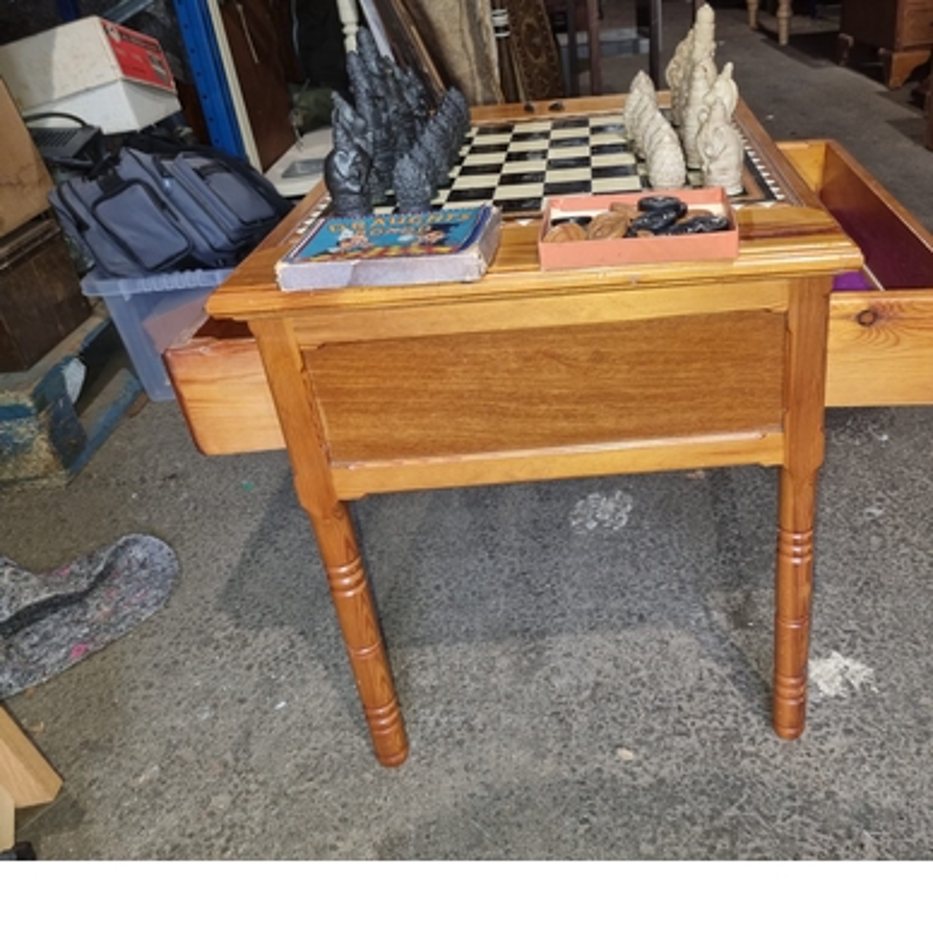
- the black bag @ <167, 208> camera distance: 193.9 centimetres
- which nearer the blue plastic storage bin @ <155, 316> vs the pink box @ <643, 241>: the pink box
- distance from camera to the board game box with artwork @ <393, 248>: 112.2 centimetres
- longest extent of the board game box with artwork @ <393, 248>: 19.4 centimetres
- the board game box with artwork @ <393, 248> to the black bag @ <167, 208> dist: 95.8 centimetres
